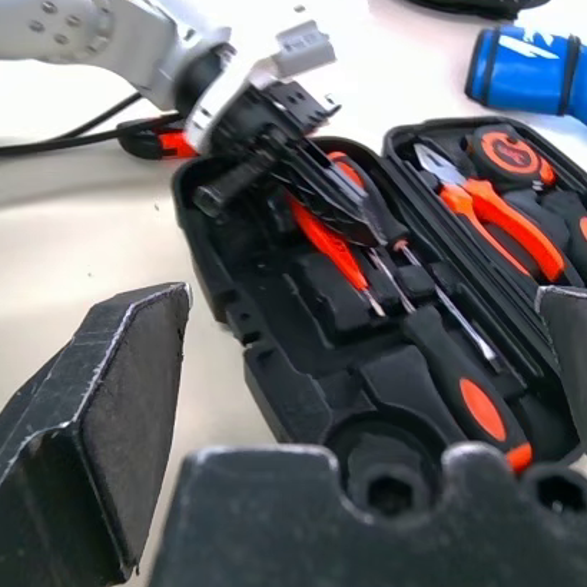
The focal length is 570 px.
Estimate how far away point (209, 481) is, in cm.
5.1
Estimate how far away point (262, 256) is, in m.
0.297
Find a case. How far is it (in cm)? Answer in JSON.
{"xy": [340, 377], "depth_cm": 25.2}
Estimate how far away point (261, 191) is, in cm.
30.4
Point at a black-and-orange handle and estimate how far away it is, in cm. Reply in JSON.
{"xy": [486, 417], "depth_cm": 24.5}
